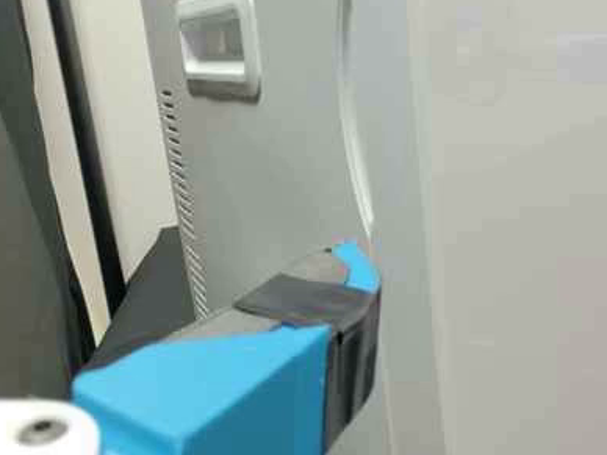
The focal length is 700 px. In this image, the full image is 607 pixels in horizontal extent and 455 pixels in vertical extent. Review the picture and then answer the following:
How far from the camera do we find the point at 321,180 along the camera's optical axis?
0.291 metres

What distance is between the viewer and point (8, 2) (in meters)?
1.196

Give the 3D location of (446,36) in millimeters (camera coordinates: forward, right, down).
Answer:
(207, 42, -56)

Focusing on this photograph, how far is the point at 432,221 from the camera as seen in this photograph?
8.83 inches

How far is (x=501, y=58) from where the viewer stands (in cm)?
21.0

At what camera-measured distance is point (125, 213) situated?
4.961ft

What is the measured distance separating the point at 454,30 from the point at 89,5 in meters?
1.358

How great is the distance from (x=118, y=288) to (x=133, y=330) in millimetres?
671

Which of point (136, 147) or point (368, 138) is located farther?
point (136, 147)

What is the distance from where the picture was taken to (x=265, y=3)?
11.90 inches

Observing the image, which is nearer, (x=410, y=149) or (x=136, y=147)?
(x=410, y=149)

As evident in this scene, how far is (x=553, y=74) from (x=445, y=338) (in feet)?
0.295

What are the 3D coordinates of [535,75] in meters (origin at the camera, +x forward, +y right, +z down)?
(0.213, 0.069, -0.045)

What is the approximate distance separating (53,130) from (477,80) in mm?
1355

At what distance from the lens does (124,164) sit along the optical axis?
1.483 metres

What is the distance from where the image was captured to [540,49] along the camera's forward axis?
0.210 metres

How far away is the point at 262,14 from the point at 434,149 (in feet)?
0.421

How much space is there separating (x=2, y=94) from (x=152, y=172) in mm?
363

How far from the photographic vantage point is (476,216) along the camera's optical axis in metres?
0.225

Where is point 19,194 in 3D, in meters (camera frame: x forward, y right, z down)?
(1.223, -0.509, -0.059)
